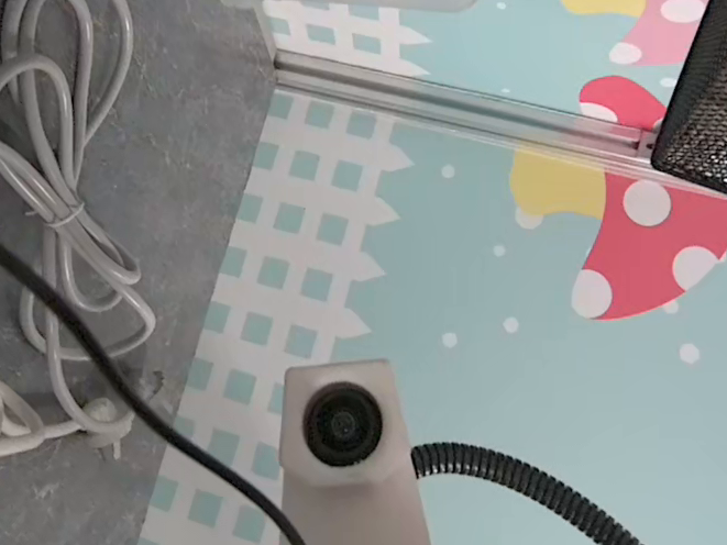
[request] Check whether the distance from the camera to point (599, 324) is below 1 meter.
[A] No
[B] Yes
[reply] B
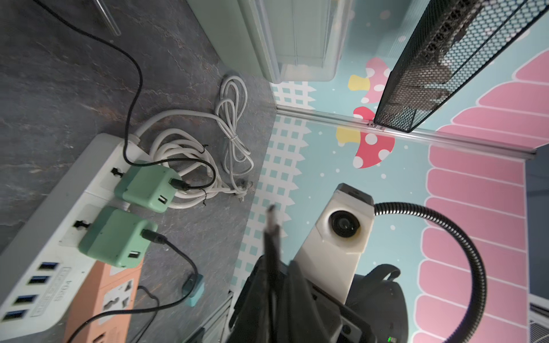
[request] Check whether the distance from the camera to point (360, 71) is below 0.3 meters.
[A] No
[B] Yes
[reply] A
